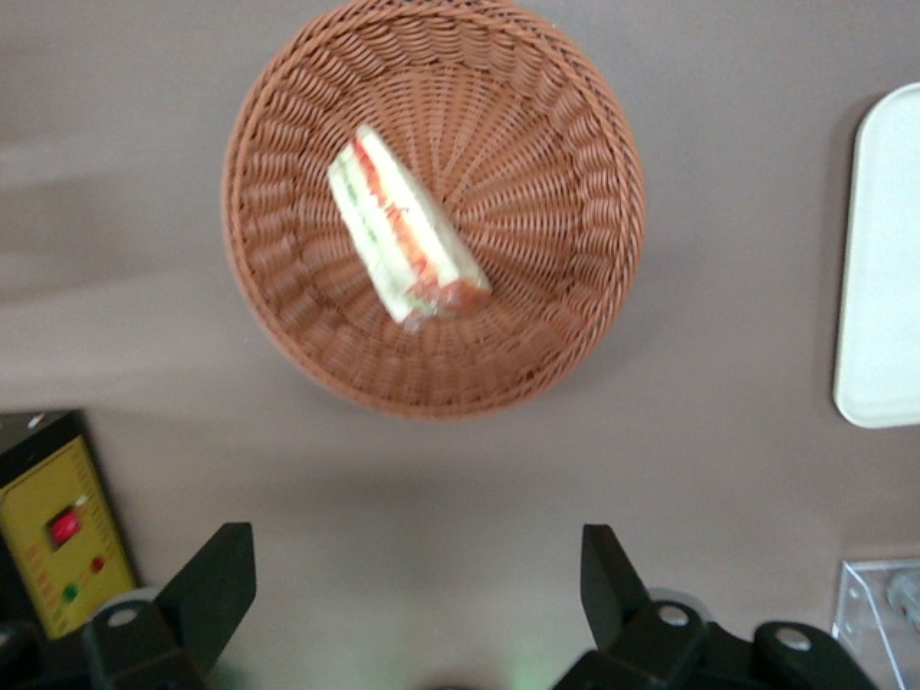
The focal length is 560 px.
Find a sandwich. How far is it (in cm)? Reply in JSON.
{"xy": [404, 229], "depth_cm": 34.1}
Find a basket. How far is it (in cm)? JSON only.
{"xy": [561, 288], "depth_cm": 43.3}
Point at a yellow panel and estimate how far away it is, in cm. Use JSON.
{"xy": [56, 531], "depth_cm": 46.5}
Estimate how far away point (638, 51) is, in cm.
39.1
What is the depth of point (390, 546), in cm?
54.6
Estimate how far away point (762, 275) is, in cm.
44.0
